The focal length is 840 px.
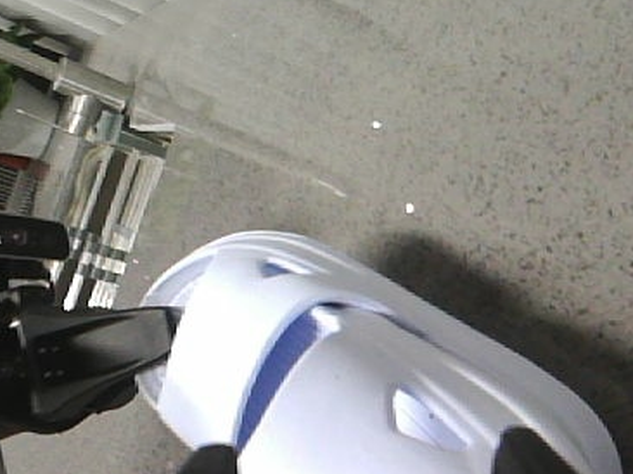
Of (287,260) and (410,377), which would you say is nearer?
(410,377)

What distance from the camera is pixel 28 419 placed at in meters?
0.39

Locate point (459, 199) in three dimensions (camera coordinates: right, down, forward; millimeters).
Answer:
(66, -17, 388)

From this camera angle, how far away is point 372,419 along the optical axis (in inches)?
8.97

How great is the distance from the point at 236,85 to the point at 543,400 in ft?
1.83

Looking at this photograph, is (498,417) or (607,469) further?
(607,469)

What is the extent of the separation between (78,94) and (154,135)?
18.9cm

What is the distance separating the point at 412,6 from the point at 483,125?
13.9 cm

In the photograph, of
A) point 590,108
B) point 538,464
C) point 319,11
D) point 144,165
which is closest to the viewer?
point 538,464

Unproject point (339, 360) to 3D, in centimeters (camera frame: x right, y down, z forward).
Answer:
(0.7, 3.7, 25.0)

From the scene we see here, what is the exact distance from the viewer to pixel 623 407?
0.866 ft

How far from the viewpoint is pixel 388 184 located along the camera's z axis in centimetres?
45.3

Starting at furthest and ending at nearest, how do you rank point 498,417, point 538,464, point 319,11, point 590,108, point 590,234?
1. point 319,11
2. point 590,108
3. point 590,234
4. point 498,417
5. point 538,464

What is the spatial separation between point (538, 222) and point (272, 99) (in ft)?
1.19

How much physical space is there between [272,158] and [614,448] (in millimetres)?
402

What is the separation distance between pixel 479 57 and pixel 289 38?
284 millimetres

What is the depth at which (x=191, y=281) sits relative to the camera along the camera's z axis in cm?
37.8

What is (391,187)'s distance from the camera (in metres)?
0.45

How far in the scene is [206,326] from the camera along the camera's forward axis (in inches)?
12.16

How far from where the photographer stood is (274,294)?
0.969ft

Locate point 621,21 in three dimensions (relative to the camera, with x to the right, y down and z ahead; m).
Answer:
(0.120, -0.084, 0.330)

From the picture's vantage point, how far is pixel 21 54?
107.9 centimetres

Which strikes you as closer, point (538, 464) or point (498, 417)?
point (538, 464)
